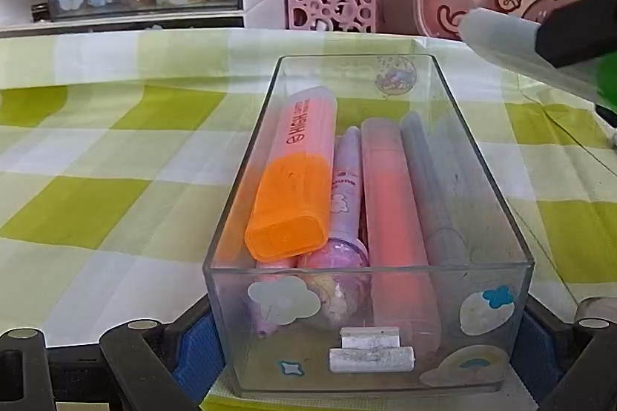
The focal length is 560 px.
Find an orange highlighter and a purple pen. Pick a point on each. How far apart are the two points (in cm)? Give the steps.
Orange highlighter: at (290, 213), depth ~ 15.7 cm
Purple pen: at (343, 293), depth ~ 11.9 cm
Gap across the image ~ 2.2 cm
Depth gap = 15.7 - 11.9 = 3.8 cm
Total distance = sqrt(gap across the image**2 + depth gap**2) = sqrt(2.2**2 + 3.8**2) = 4.4 cm
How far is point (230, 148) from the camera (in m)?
0.270
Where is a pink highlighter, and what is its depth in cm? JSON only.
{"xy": [405, 300], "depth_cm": 12.0}
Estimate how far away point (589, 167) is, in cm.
25.5
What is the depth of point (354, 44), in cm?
32.9
